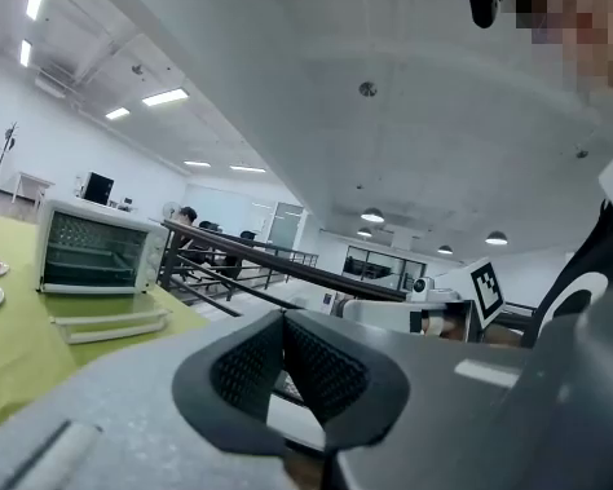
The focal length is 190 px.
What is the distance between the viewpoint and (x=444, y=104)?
2113mm

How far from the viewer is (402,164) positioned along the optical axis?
3635 mm

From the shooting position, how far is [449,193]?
166.01 inches

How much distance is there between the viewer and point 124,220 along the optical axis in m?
0.460

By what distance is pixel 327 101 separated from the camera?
8.131 ft

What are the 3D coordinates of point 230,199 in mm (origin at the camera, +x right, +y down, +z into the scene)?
(-2355, -1388, 5660)

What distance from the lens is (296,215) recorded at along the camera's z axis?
569.8 cm

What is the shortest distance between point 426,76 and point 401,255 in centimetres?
584.5

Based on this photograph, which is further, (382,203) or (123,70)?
(382,203)

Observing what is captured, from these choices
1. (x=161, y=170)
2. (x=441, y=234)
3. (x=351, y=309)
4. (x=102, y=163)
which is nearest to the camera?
(x=351, y=309)

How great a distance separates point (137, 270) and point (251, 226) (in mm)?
5162

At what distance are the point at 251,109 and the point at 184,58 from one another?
88.7cm

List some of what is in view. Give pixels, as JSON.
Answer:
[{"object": "oven", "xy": [96, 252]}]

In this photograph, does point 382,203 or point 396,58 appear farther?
point 382,203

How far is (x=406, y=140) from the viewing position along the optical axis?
9.773 feet

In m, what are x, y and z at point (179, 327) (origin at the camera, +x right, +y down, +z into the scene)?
(-0.390, 0.275, 0.526)

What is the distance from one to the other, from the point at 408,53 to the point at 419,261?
254.53 inches

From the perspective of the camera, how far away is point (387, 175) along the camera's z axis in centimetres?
408.1
